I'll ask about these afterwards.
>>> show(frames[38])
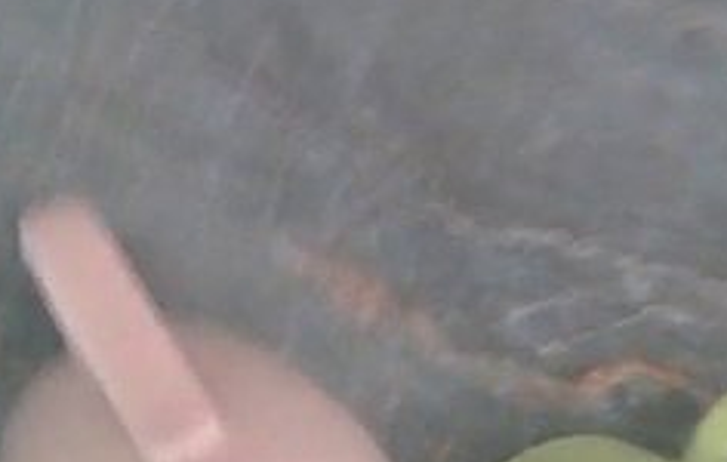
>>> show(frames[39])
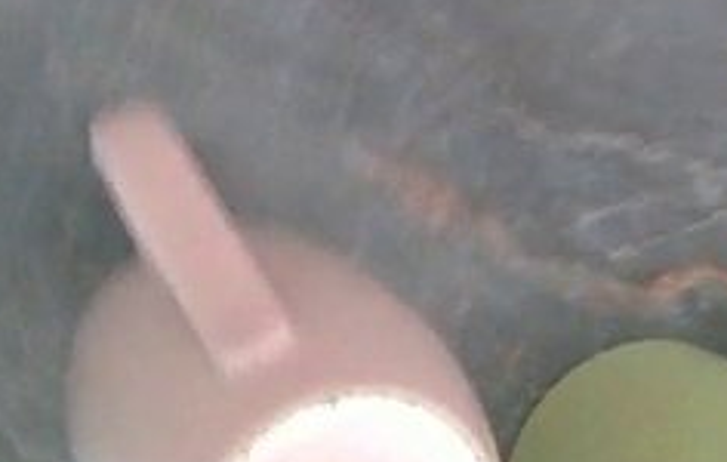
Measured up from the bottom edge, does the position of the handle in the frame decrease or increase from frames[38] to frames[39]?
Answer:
increase
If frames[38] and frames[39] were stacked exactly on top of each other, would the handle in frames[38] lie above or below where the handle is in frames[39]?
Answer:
below
